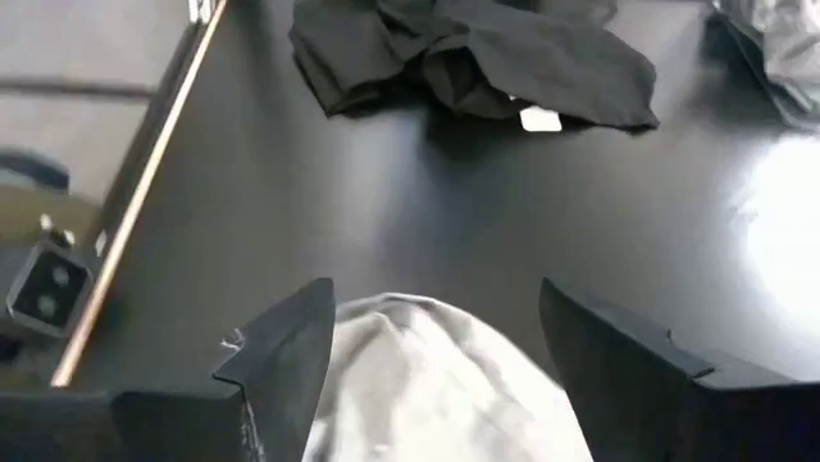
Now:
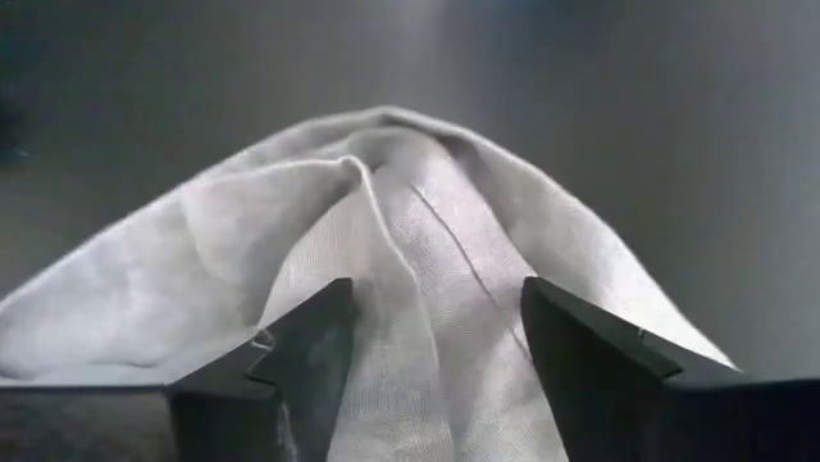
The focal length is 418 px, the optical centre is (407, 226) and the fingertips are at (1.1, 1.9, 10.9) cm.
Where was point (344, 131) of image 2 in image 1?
[365, 307]
